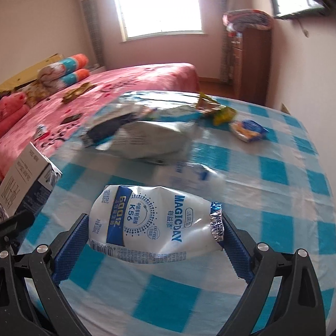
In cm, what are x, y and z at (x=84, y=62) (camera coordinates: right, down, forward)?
(-115.9, -154.3, 168.7)

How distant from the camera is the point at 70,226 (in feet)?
0.589

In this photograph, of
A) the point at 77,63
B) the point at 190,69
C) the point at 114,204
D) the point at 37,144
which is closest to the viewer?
the point at 114,204

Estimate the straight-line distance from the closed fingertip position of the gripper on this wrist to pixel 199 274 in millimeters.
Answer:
86

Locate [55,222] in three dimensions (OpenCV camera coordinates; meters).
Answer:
(-0.164, 0.081, 0.181)

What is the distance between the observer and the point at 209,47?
1.933m

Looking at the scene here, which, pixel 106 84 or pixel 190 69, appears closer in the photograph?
pixel 106 84

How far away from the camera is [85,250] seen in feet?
0.515

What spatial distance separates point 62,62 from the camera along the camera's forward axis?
1.360 m

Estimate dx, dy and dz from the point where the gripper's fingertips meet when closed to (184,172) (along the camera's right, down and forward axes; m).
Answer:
(0.032, -0.034, 0.079)

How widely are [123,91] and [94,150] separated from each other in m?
0.698

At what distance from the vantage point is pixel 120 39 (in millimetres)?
2124

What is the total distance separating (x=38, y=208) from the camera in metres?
0.114

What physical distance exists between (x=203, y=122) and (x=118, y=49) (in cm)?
304.3

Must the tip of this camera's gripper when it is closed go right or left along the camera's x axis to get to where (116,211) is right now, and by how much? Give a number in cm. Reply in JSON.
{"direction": "left", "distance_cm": 2.6}

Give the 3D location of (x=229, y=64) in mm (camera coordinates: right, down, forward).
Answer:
(993, -1600, 1965)

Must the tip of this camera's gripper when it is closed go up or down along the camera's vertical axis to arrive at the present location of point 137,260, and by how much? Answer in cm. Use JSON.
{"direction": "down", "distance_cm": 1.7}

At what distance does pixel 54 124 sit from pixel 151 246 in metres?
0.936

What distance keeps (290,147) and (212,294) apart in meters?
0.312

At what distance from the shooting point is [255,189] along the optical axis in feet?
0.679

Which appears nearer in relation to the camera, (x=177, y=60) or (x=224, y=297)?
(x=224, y=297)

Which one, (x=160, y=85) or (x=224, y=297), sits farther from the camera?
(x=160, y=85)

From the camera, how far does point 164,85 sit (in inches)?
35.29

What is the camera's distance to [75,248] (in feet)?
0.249

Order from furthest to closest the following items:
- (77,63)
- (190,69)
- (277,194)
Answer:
(77,63) → (190,69) → (277,194)

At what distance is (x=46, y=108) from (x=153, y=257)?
1.544 m
